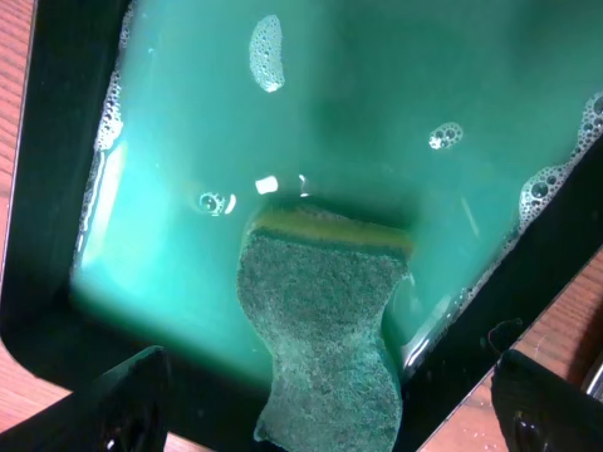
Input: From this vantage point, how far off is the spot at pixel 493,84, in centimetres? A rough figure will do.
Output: 15 cm
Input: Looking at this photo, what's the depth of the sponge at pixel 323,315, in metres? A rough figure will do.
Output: 0.16 m
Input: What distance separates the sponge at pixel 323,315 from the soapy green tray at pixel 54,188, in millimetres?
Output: 122 mm
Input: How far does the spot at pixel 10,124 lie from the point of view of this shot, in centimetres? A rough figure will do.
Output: 19 cm
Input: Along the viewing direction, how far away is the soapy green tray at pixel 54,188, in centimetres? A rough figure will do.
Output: 17 cm
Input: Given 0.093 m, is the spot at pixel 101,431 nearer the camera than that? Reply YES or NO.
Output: YES
